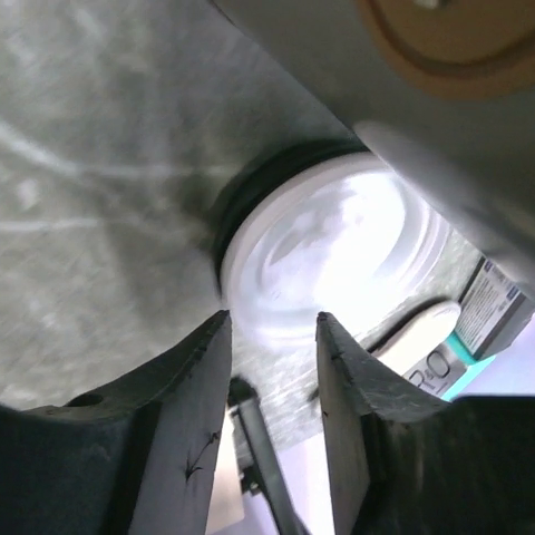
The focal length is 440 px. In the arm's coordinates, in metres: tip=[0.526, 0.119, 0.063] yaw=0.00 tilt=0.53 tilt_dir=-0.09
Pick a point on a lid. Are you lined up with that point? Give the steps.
Lid: pixel (330, 251)
Going straight down, the gripper lands at: (237, 265)
Gap right in the picture ≈ 0.046 m
Gap up in the picture ≈ -0.023 m, ignoring height (the point only appears above the landing spot because of the viewpoint)
Picture right, in the arm's axes = (cos(yaw), sin(yaw)) = (cos(0.00), sin(0.00)) = (1.000, 0.000)
Picture up, in the arm's axes = (-sin(yaw), cos(yaw)) = (0.000, 1.000)
Move = gap right × picture right + gap up × picture up = 0.046 × (1.000, 0.000) + (-0.023) × (0.000, 1.000) = (0.046, -0.023) m
New position = tip + move = (0.526, 0.119) + (0.046, -0.023) = (0.572, 0.096) m
Length of the move = √(0.046² + (-0.023)²) = 0.051 m
Lined up (within 0.02 m)? 0.051 ≥ 0.02, so no
